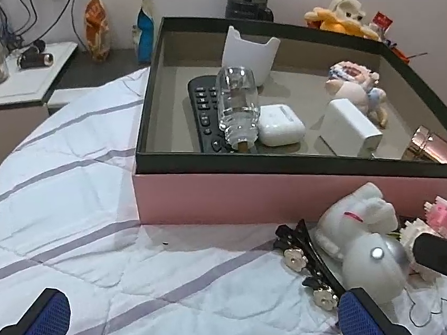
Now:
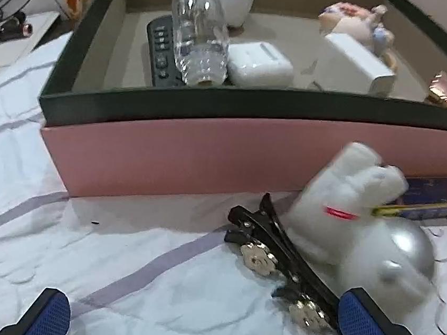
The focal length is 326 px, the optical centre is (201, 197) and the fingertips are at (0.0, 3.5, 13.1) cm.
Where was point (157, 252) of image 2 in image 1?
[214, 263]
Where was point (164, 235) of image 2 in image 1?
[218, 252]
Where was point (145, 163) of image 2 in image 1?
[204, 202]
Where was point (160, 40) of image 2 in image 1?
[201, 100]
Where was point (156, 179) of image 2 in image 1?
[210, 213]
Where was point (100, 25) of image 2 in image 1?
[155, 84]
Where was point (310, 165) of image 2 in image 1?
[318, 204]
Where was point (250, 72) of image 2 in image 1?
[272, 130]
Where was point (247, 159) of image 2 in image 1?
[276, 200]
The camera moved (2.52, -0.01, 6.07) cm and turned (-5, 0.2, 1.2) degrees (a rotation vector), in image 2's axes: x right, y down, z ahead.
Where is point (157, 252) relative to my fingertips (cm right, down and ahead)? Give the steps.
In image 1: (214, 263)
Lens distortion: small
Corrected for the turn = (214, 263) rotated by (5, -0.2, -1.2) degrees = (214, 234)
Parallax in x = 214 − 157 = 57 px
Pixels from centre = 214 − 201 = 13 px
Depth = (focal length × move right − pixels from centre × move ahead) / parallax = (326 × 2.52 − 13 × 6.07) / 57 = (821.52 − 78.91) / 57 = 742.61 / 57 = 13.0 cm
Right of the camera = (x − centre x) × depth / focal length = (157 − 201) × 13.0 / 326 = -1.8 cm
Down from the camera = (y − centre y) × depth / focal length = (252 − 197) × 13.0 / 326 = 2.2 cm
From the fingertips = (right, down, depth) − fingertips = (-1.8, 2.2, 13.0) − (0.0, 3.5, 13.1) = (-1.8, -1.3, -0.1) cm
Between the fingers? maybe
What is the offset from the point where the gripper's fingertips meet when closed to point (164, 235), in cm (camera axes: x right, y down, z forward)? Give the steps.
In image 1: (218, 252)
Lens distortion: small
Corrected for the turn = (218, 252) rotated by (5, -0.2, -1.2) degrees = (218, 223)
Parallax in x = 218 − 164 = 54 px
Pixels from centre = 218 − 201 = 17 px
Depth = (focal length × move right − pixels from centre × move ahead) / parallax = (326 × 2.52 − 17 × 6.07) / 54 = (821.52 − 103.19) / 54 = 718.33 / 54 = 13.3 cm
Right of the camera = (x − centre x) × depth / focal length = (164 − 201) × 13.3 / 326 = -1.5 cm
Down from the camera = (y − centre y) × depth / focal length = (235 − 197) × 13.3 / 326 = 1.6 cm
From the fingertips = (right, down, depth) − fingertips = (-1.5, 1.6, 13.3) − (0.0, 3.5, 13.1) = (-1.5, -1.9, 0.2) cm
Between the fingers? maybe
